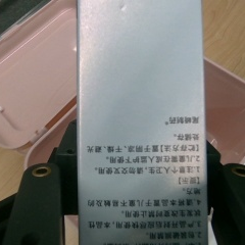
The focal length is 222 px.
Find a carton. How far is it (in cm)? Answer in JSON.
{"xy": [140, 102], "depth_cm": 7.2}
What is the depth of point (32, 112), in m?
0.28
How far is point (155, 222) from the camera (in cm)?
7.0
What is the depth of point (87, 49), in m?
0.07
